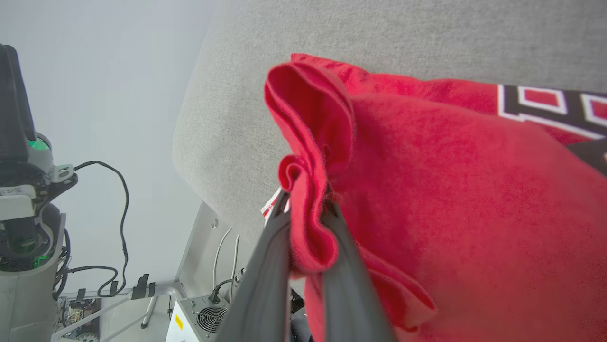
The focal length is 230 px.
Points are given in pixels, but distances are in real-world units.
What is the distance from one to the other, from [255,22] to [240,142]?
0.186 m

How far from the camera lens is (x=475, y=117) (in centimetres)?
11.1

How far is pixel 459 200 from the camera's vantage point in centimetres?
11.1

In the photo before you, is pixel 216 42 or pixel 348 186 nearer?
pixel 348 186

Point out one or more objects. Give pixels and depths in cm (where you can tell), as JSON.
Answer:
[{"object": "fan box", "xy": [199, 313], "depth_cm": 67.0}, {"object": "garment", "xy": [308, 214]}]

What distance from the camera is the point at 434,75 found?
15.0 centimetres

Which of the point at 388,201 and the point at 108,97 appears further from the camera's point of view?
the point at 108,97

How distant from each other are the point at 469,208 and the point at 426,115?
0.052m

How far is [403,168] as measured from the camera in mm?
128

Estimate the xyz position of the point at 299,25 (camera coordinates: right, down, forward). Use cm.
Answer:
(-0.1, -15.8, 26.1)

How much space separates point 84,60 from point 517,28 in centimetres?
75.4

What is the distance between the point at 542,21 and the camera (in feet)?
0.382

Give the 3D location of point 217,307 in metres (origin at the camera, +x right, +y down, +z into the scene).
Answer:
(-0.270, 0.461, 0.727)

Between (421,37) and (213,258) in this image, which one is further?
(213,258)

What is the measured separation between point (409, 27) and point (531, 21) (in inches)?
2.82

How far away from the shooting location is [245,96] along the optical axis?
0.303 meters

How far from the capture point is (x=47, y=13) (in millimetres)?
442

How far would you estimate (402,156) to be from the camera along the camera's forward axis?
0.128m
